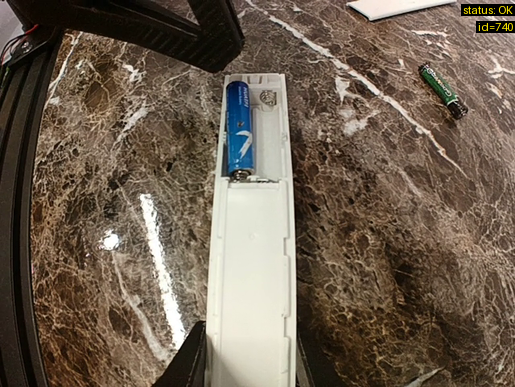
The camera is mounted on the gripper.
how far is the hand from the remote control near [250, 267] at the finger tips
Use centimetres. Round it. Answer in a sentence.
That's about 3 cm.
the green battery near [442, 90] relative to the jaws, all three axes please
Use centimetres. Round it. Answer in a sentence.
It needs 12 cm right, 9 cm up and 8 cm forward.
